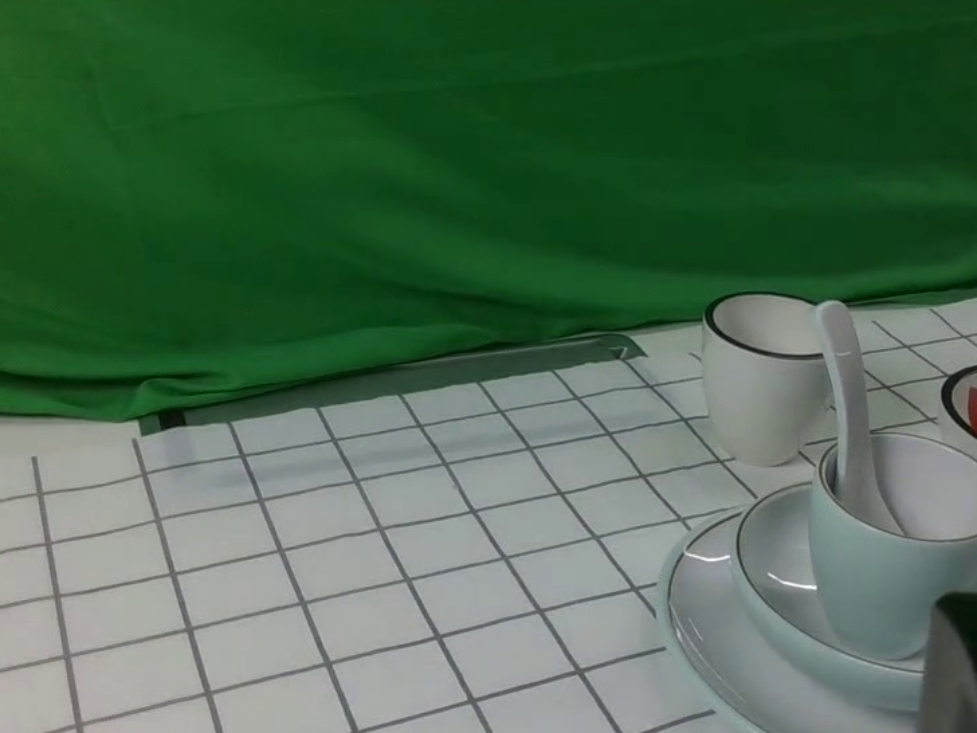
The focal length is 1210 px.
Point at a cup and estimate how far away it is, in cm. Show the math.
Pixel: (764, 371)
Edges: (749, 292), (780, 463)
Apparent span = sqrt((780 - 749)^2 + (463 - 292)^2) = 174 px
True span: about 9.3 cm
Depth = focal length * true span / apparent span = 1210 * 9.3 / 174 = 64.7 cm
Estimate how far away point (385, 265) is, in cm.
69.3
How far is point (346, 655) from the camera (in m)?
0.497
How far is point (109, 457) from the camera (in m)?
0.607
